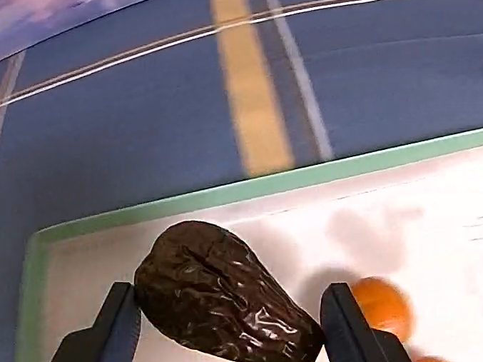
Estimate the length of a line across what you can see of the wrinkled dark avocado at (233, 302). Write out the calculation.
Real size ≈ 2.8 cm
Edge pixels: (203, 353), (259, 259)
Size in the image = sqrt((259 - 203)^2 + (353 - 259)^2) = 109 px
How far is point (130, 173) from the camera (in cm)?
26.2
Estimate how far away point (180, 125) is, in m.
0.269
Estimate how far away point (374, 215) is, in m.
0.214
